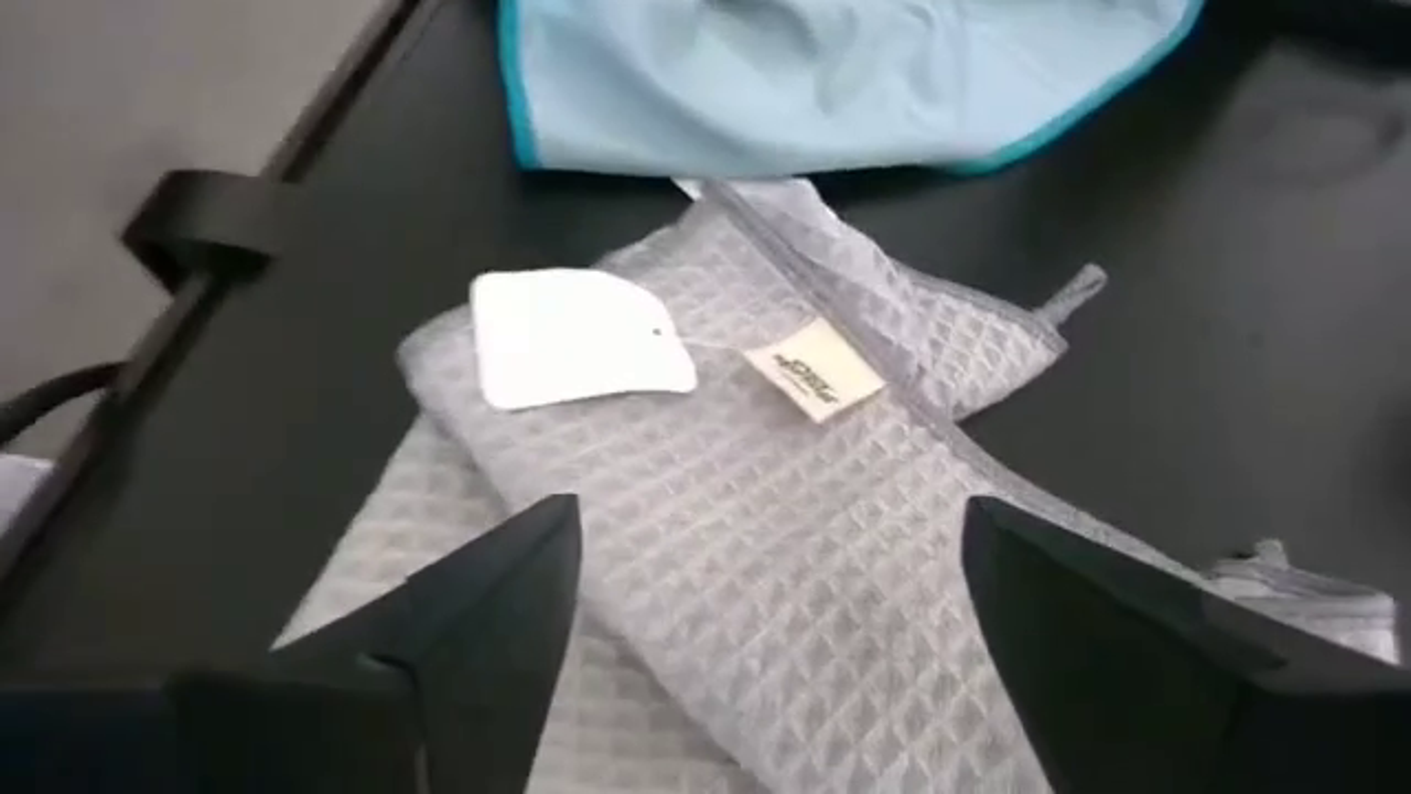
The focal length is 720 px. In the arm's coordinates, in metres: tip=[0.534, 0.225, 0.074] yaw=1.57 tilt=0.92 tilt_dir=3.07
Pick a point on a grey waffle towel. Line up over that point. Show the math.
Grey waffle towel: pixel (750, 550)
Going straight down, the gripper lands at: (741, 599)
Error right in the picture ≈ 0.003 m
Error up in the picture ≈ 0.010 m
Picture right, in the arm's axes = (cos(yaw), sin(yaw)) = (cos(1.57), sin(1.57)) = (0.001, 1.000)
Picture up, in the arm's axes = (-sin(yaw), cos(yaw)) = (-1.000, 0.001)
Move = error right × picture right + error up × picture up = 0.003 × (0.001, 1.000) + 0.010 × (-1.000, 0.001) = (-0.010, 0.003) m
Goal = tip + move = (0.534, 0.225) + (-0.010, 0.003) = (0.524, 0.228) m
Distance to move = √((-0.010)² + 0.003²) = 0.010 m
Already lined up (within 0.02 m)? 0.010 < 0.02, so yes
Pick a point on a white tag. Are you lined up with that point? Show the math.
White tag: pixel (578, 342)
Going straight down, the gripper lands at: (741, 599)
Error right in the picture ≈ -0.037 m
Error up in the picture ≈ 0.056 m
Picture right, in the arm's axes = (cos(yaw), sin(yaw)) = (cos(1.57), sin(1.57)) = (0.001, 1.000)
Picture up, in the arm's axes = (-sin(yaw), cos(yaw)) = (-1.000, 0.001)
Move = error right × picture right + error up × picture up = -0.037 × (0.001, 1.000) + 0.056 × (-1.000, 0.001) = (-0.056, -0.037) m
Goal = tip + move = (0.534, 0.225) + (-0.056, -0.037) = (0.478, 0.188) m
Distance to move = √((-0.056)² + (-0.037)²) = 0.067 m
Lined up (within 0.02 m)? 0.067 ≥ 0.02, so no
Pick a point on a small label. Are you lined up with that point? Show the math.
Small label: pixel (803, 369)
Going straight down, the gripper lands at: (741, 599)
Error right in the picture ≈ 0.017 m
Error up in the picture ≈ 0.057 m
Picture right, in the arm's axes = (cos(yaw), sin(yaw)) = (cos(1.57), sin(1.57)) = (0.001, 1.000)
Picture up, in the arm's axes = (-sin(yaw), cos(yaw)) = (-1.000, 0.001)
Move = error right × picture right + error up × picture up = 0.017 × (0.001, 1.000) + 0.057 × (-1.000, 0.001) = (-0.057, 0.017) m
Goal = tip + move = (0.534, 0.225) + (-0.057, 0.017) = (0.477, 0.242) m
Distance to move = √((-0.057)² + 0.017²) = 0.059 m
Lined up (within 0.02 m)? 0.059 ≥ 0.02, so no
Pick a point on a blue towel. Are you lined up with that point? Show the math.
Blue towel: pixel (849, 80)
Going straight down, the gripper lands at: (741, 599)
Error right in the picture ≈ 0.044 m
Error up in the picture ≈ 0.188 m
Picture right, in the arm's axes = (cos(yaw), sin(yaw)) = (cos(1.57), sin(1.57)) = (0.001, 1.000)
Picture up, in the arm's axes = (-sin(yaw), cos(yaw)) = (-1.000, 0.001)
Move = error right × picture right + error up × picture up = 0.044 × (0.001, 1.000) + 0.188 × (-1.000, 0.001) = (-0.188, 0.044) m
Goal = tip + move = (0.534, 0.225) + (-0.188, 0.044) = (0.346, 0.269) m
Distance to move = √((-0.188)² + 0.044²) = 0.193 m
Lined up (within 0.02 m)? 0.193 ≥ 0.02, so no
